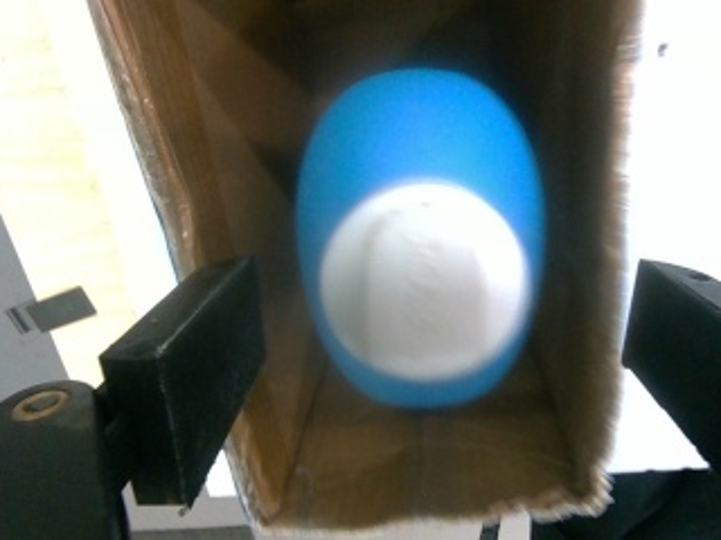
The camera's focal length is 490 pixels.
Q: what is distance of the spot at pixel (55, 259) to the camera
A: Approximately 32.8cm
Q: Where along the depth axis is the spot at pixel (620, 361), counting from the camera?
A: Approximately 10.2cm
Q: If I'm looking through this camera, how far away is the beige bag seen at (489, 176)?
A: The camera can't see the beige bag from here.
